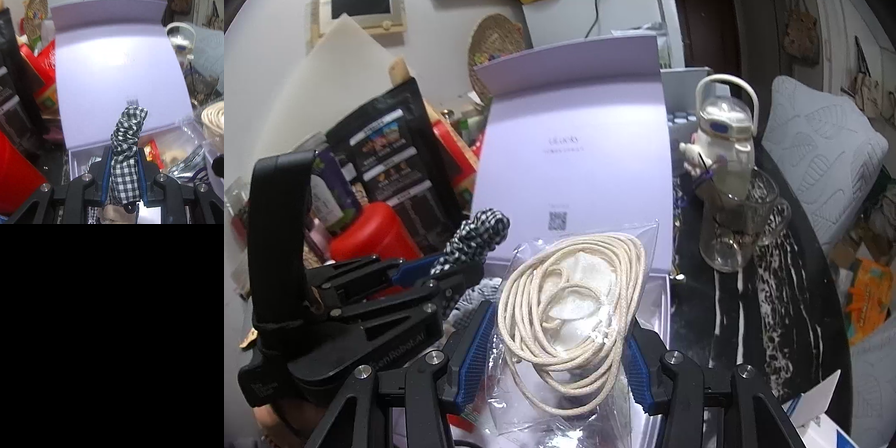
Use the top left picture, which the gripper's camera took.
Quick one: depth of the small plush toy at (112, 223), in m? ~0.108 m.
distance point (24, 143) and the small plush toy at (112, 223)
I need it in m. ~0.186 m.
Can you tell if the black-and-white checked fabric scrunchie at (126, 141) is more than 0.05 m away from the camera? Yes.
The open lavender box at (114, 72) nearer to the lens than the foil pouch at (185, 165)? No.
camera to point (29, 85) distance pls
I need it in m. ~0.182 m.
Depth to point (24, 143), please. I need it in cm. ~19.7 cm.
